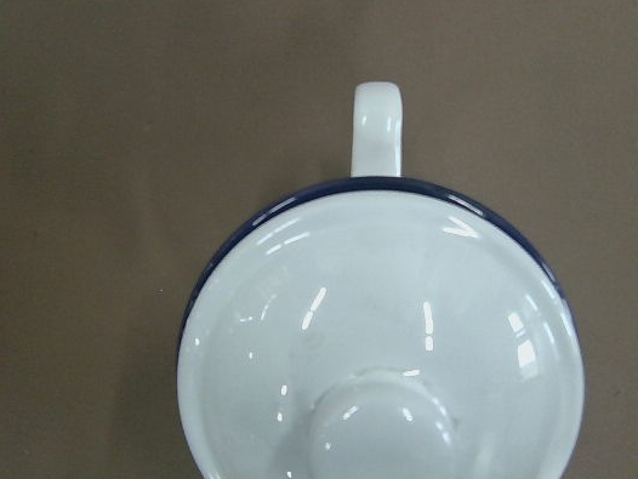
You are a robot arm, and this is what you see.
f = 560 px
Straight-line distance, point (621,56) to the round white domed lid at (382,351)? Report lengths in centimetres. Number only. 17.9
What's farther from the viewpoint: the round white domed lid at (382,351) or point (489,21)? point (489,21)
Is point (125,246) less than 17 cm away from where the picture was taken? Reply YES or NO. NO
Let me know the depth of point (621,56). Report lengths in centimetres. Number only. 23.0
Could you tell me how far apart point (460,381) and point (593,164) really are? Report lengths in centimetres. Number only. 15.1
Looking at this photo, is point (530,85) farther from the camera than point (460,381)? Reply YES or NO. YES
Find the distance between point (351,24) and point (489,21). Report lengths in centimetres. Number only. 5.6
